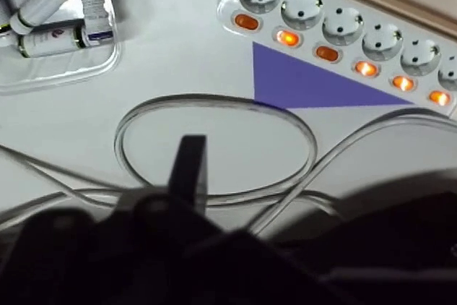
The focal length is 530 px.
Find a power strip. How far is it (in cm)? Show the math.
Position in the image: (283, 10)
Edge pixels: (358, 81), (386, 13)
Apparent size = √((386 - 358)² + (81 - 13)²) = 74 px
Physical size ≈ 7.2 cm
Distance = focal length × physical size / apparent size = 530 × 7.2 / 74 = 51.6 cm
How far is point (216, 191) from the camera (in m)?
0.627
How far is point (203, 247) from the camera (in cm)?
9.4
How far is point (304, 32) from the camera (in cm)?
49.9
